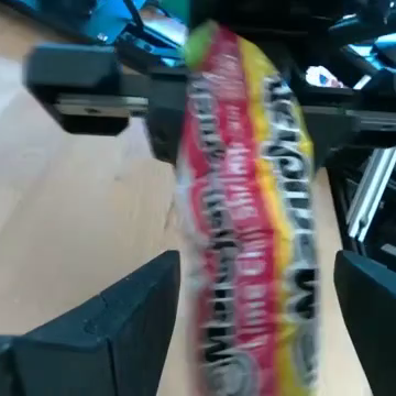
Operator: For the fingertips to meet the Maruchan noodle packet at (247, 209), what sideways, vertical and forward/back shift is required?
Robot: 3 millimeters left, 16 millimeters up and 4 millimeters forward
